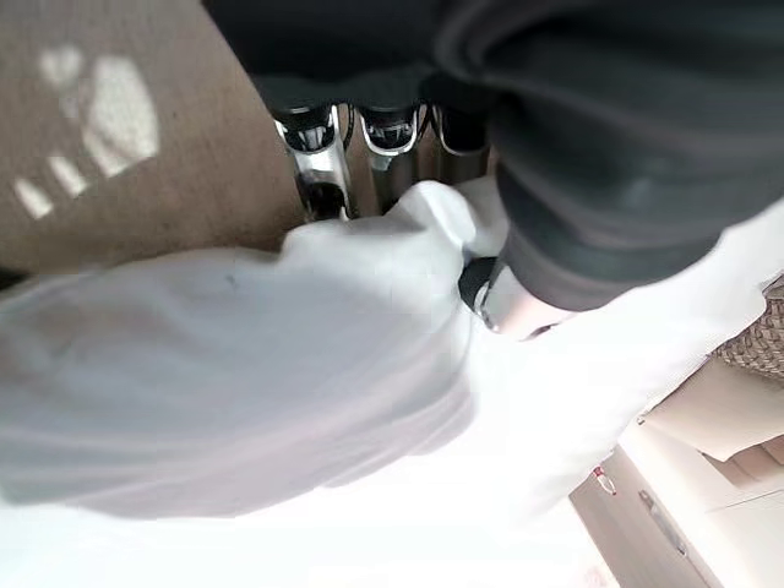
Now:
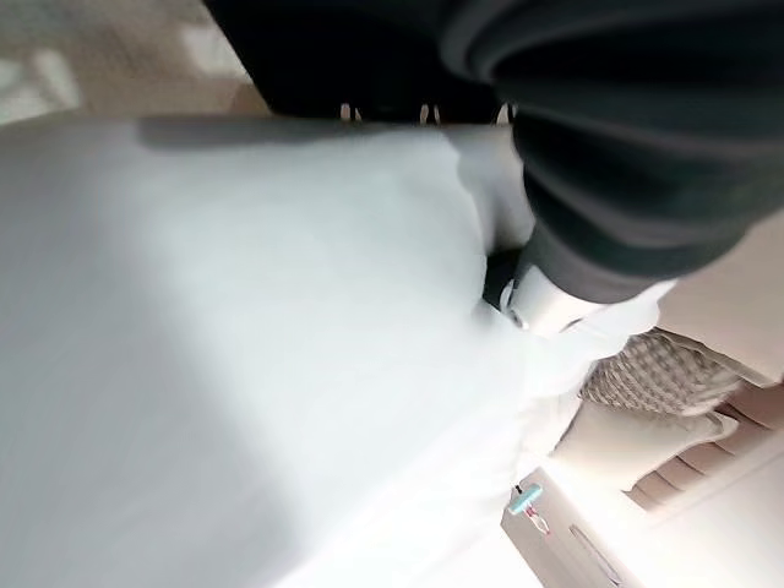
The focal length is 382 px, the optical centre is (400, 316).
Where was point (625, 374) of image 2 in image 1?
[778, 332]
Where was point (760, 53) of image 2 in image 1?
on the gripper
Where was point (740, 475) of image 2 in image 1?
out of view
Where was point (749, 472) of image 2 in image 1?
out of view
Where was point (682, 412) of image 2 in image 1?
out of view
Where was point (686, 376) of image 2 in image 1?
out of view
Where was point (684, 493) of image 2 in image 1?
out of view
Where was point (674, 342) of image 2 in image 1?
out of view
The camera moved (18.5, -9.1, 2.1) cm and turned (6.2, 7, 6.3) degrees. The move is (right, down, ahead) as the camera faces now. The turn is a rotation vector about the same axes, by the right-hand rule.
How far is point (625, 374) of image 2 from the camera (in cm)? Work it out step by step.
In image 1: (778, 332)
Lens distortion: small
Corrected for the turn = (778, 332) rotated by (-6.2, -7, -6.3) degrees = (698, 335)
Disparity in x = 698 - 625 = 73 px
Pixels from centre = 698 - 400 = 298 px
Depth = (focal length * move right - pixels from centre * move ahead) / disparity = (382 * 18.5 - 298 * 2.1) / 73 = (7067 - 625.8) / 73 = 6441.2 / 73 = 88.2 cm
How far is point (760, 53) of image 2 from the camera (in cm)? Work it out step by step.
In image 1: it moves with the camera, so can't triangulate
Depth ≈ 9.5 cm
